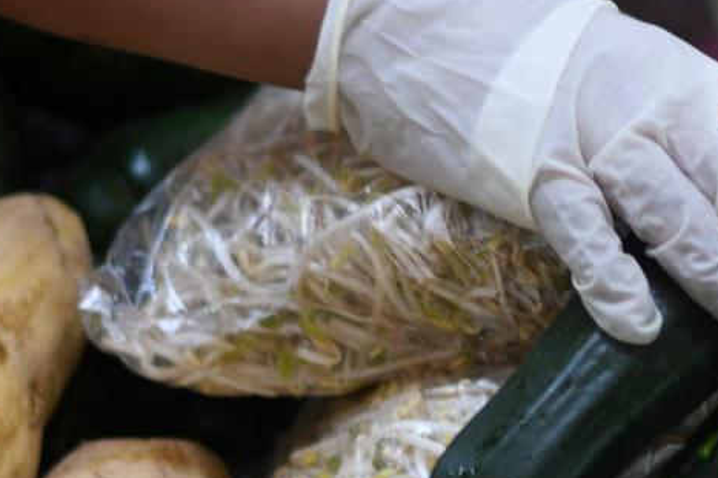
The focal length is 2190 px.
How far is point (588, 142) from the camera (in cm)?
69.9
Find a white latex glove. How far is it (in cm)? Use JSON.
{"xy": [589, 139], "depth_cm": 69.9}
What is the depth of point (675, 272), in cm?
68.3
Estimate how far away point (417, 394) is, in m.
0.739
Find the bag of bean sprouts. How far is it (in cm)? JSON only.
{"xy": [312, 269], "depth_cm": 72.5}
